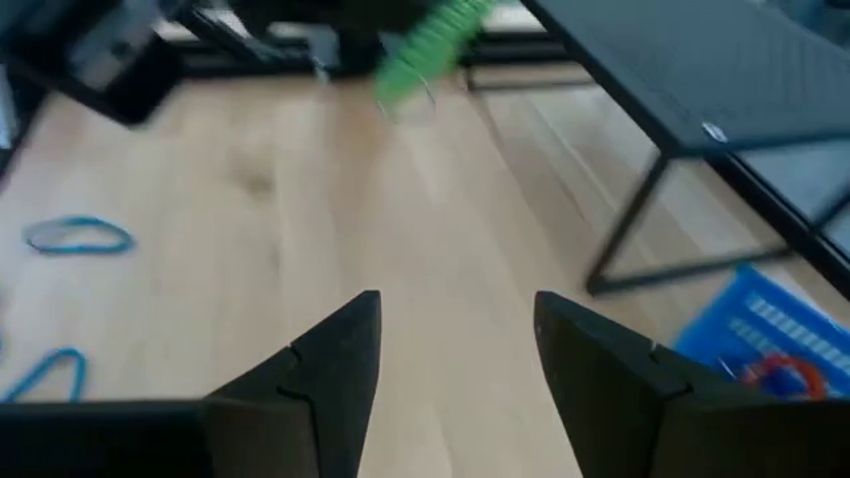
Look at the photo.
<question>Advance the TCP 31 centimetres along its approach direction: would it remain short of the blue basket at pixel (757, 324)? (Y/N)</question>
<answer>N</answer>
<question>Find how much the blue basket is above or below the end effector axis, per the wrist camera. (Unit: cm) Say it as you would aloud.</question>
<answer>Down: twelve centimetres</answer>
<question>The gripper must shift which way to line up with the blue basket, left or right?</question>
<answer>Right</answer>
